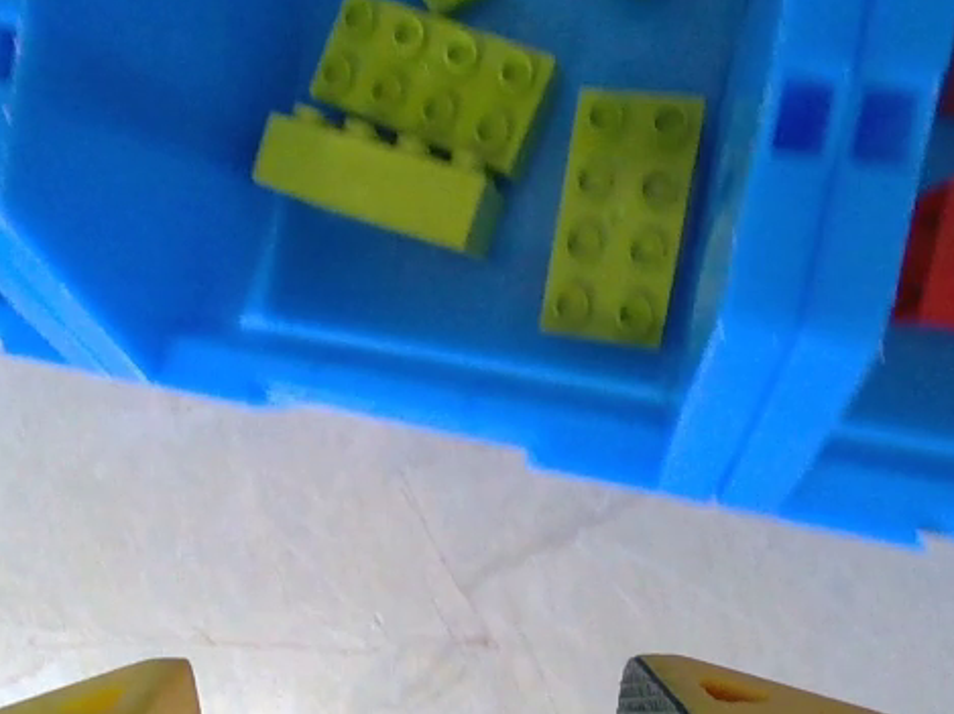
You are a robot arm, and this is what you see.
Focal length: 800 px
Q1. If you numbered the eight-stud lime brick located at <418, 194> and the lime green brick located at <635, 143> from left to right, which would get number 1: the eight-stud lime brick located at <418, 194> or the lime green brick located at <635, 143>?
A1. the eight-stud lime brick

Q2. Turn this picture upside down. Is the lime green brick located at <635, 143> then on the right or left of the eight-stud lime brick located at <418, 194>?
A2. left

